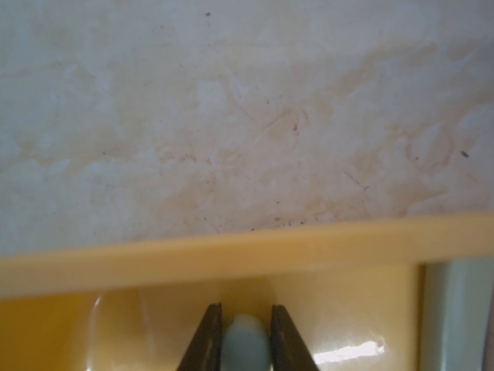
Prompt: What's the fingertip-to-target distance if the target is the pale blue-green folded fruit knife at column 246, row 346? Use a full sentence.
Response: From the end effector fingertips to the pale blue-green folded fruit knife at column 246, row 346 it is 1.7 cm.

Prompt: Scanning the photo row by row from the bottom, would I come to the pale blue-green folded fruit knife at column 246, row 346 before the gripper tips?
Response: Yes.

